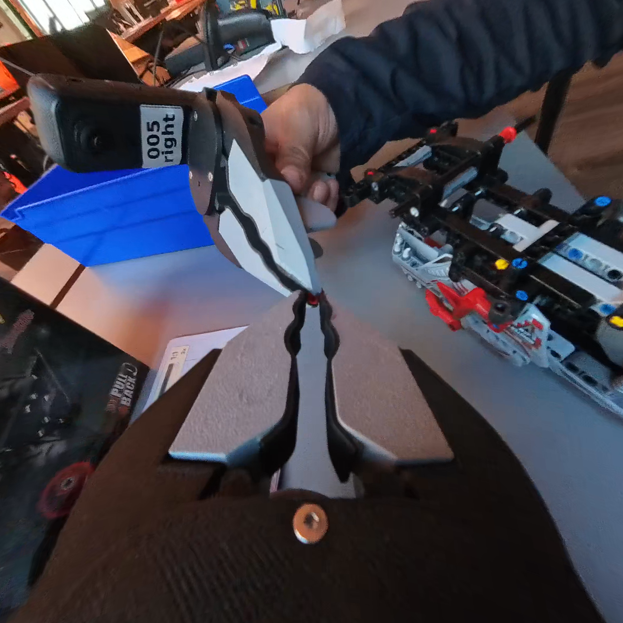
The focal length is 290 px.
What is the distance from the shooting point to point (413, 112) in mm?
236

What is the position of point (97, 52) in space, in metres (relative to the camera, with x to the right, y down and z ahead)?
(-0.493, -0.595, 0.692)

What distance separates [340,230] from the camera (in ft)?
0.981

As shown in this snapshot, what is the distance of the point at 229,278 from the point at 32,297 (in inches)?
6.11

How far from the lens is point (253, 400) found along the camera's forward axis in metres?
0.076

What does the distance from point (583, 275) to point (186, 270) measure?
1.135 ft

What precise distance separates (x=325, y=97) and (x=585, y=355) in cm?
22.5

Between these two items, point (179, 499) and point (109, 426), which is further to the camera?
point (109, 426)

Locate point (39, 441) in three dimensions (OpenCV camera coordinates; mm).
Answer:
(-165, 79, 173)

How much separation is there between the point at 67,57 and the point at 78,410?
0.825 meters

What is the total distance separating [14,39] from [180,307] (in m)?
6.971

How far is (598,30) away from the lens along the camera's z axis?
21.8 centimetres

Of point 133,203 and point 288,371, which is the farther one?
point 133,203

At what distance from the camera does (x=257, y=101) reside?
1.305 feet

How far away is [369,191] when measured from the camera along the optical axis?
0.582 feet

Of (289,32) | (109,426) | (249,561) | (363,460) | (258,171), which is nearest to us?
(249,561)

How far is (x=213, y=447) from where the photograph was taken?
0.065 m

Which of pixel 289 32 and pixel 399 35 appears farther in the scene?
pixel 289 32

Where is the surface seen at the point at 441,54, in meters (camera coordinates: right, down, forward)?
(0.096, -0.190, 0.220)

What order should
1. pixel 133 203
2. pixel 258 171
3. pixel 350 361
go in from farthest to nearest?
pixel 133 203
pixel 258 171
pixel 350 361

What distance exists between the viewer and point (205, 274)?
327mm

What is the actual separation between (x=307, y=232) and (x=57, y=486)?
0.220 meters

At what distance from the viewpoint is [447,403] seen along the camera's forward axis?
0.075 metres
